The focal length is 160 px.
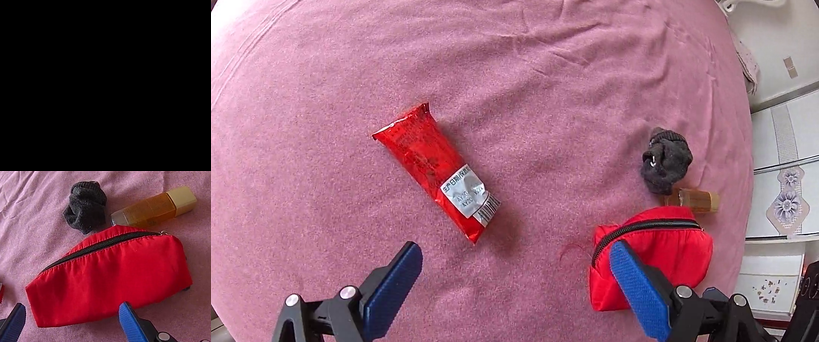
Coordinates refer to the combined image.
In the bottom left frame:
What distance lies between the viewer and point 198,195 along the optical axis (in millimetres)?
202

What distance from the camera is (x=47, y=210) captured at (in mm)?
259

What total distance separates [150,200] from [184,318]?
151 millimetres

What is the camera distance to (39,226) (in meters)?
0.254

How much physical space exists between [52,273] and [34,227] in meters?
0.121

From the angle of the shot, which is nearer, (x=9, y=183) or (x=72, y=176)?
(x=72, y=176)

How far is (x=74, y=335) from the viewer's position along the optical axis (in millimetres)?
197

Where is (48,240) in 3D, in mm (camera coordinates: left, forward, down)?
(89, 240, -26)

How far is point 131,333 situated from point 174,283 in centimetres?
7.5

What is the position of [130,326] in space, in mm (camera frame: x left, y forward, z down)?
(-18, 99, 46)

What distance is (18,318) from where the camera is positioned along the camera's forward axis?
93 millimetres

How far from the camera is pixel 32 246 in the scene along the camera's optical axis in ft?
0.809

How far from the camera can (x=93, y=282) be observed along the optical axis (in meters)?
0.167

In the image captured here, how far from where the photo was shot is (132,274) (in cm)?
16.0

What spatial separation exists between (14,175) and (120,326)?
39.4 cm

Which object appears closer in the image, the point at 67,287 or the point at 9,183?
the point at 67,287

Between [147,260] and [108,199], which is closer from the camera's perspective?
[147,260]

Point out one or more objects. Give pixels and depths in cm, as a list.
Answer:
- amber bottle (154, 207): 18.9 cm
- balled dark sock (85, 207): 19.1 cm
- red zip pouch (109, 276): 16.6 cm
